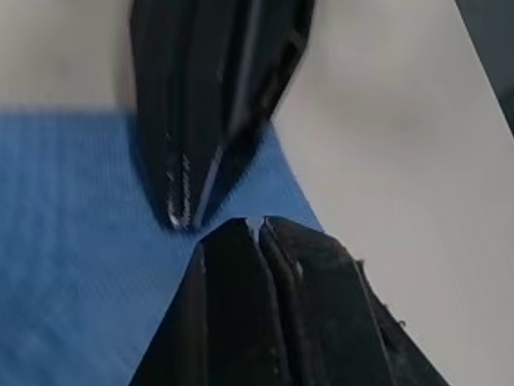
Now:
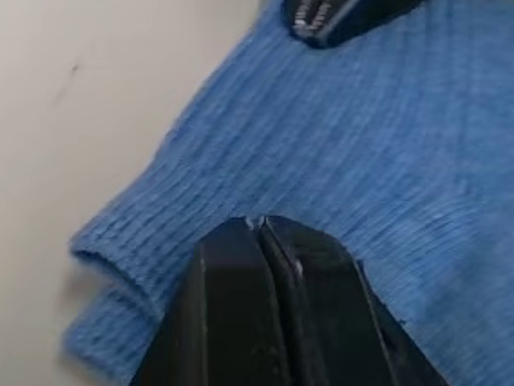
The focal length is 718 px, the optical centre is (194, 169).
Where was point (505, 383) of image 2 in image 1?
out of view
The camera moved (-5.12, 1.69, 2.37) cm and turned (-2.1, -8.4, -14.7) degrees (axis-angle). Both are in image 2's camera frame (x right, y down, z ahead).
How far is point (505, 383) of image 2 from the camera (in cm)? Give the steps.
Match in image 1: out of view, so can't triangulate
Estimated depth ≈ 8.2 cm
